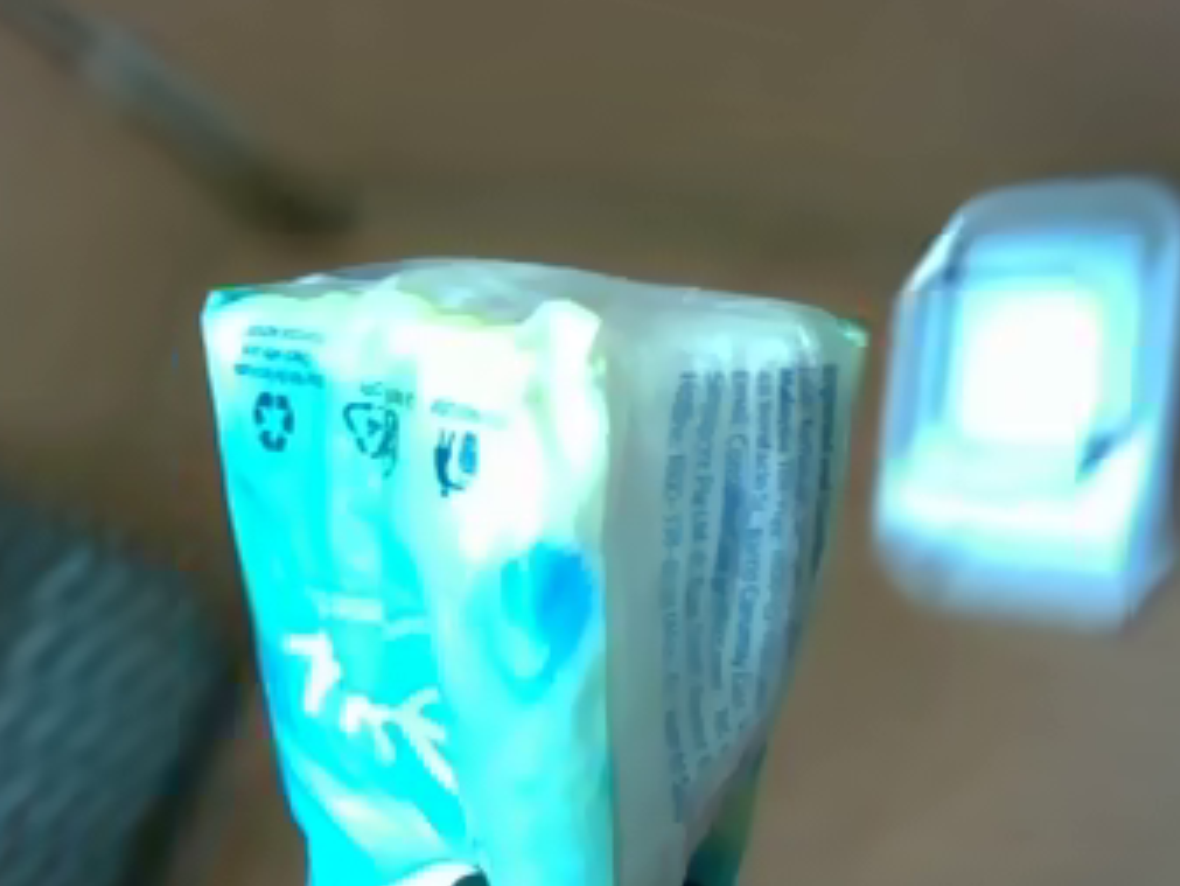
Operator: Depth estimate for the held packet at <432, 618>, please. Give it in millimetres.
Robot: 77 mm
Operator: Let me know whether the glowing scanner at <1041, 443> exceeds 200 mm in width.
Robot: no
Operator: What's the distance to the glowing scanner at <1041, 443> from the camera position, in millimetres?
Robot: 388 mm
Operator: What is the longest dimension of the glowing scanner at <1041, 443>, in millimetres?
Robot: 161 mm
Operator: how far is it the held packet at <432, 618> to the glowing scanner at <1041, 443>
Give it in millimetres.
Robot: 351 mm
